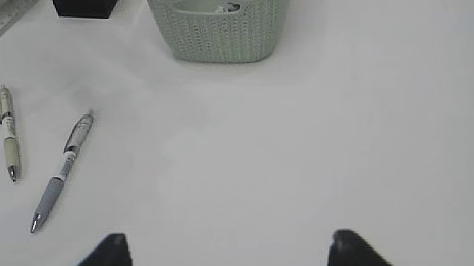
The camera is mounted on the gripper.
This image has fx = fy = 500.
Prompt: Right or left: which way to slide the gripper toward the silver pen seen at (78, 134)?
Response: left

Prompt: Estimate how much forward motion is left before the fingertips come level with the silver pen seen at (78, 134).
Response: approximately 14.6 inches

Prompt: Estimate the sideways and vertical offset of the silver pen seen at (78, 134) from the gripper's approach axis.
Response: 5.6 inches left, 5.2 inches down

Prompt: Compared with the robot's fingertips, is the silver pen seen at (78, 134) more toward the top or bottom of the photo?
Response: top

